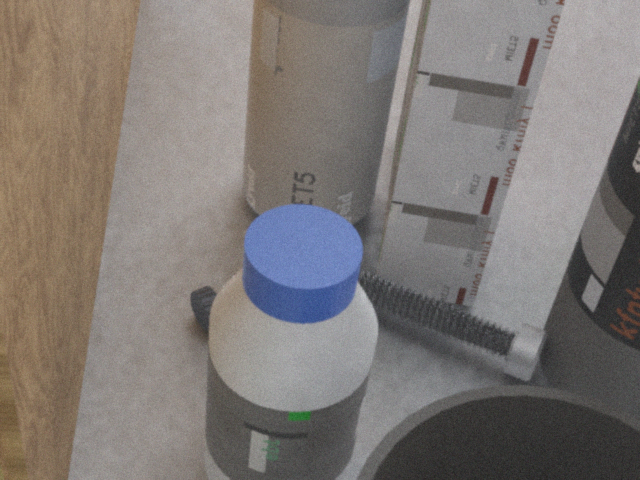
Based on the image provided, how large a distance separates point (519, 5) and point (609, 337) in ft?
0.355

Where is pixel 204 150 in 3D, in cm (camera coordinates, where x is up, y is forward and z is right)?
(3.7, 43.5, -4.8)

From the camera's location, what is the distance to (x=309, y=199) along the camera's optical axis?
38.8 centimetres

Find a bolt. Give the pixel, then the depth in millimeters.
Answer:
(457,324), 364 millimeters

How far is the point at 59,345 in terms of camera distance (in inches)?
11.45

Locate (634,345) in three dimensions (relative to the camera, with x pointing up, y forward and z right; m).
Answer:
(-0.033, 0.326, 0.098)

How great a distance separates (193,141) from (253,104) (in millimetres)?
69

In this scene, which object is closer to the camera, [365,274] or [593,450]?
[593,450]

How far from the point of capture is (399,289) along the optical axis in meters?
0.371

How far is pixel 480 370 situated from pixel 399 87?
16.2 centimetres

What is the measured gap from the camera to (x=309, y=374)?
269mm

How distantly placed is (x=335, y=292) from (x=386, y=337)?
0.117 m

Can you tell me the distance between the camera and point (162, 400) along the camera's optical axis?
0.344m

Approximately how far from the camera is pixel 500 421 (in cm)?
24.9

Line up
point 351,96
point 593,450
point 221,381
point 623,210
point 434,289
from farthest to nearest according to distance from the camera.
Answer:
1. point 434,289
2. point 351,96
3. point 623,210
4. point 221,381
5. point 593,450

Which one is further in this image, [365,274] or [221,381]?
[365,274]

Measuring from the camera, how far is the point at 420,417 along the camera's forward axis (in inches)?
9.26

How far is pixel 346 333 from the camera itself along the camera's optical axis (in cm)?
27.1
